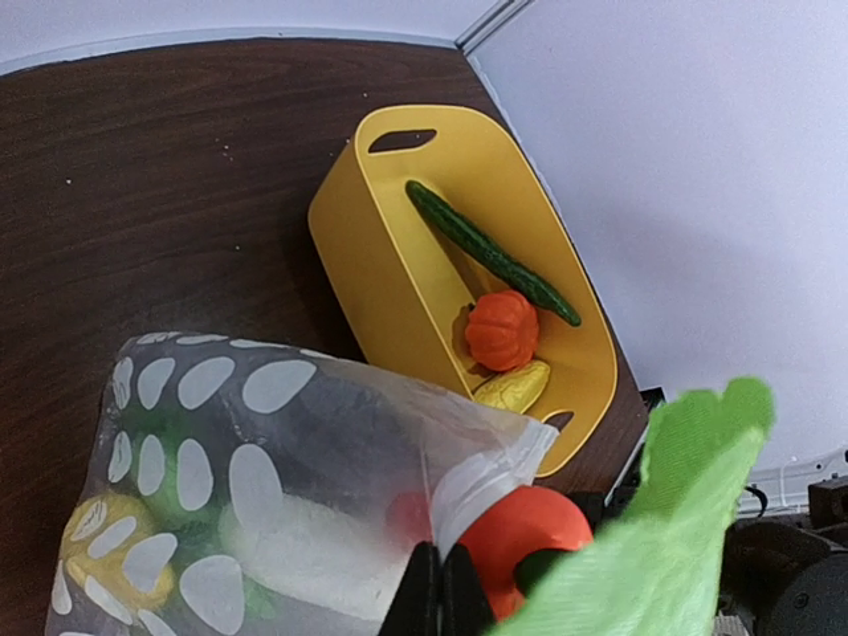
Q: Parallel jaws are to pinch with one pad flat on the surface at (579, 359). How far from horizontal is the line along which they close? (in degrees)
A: 7°
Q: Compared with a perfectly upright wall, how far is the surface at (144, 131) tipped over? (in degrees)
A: 90°
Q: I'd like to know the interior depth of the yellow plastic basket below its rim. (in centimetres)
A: 11 centimeters
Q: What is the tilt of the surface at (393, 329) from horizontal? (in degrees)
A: 84°
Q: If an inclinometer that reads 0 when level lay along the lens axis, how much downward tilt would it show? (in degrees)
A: 48°
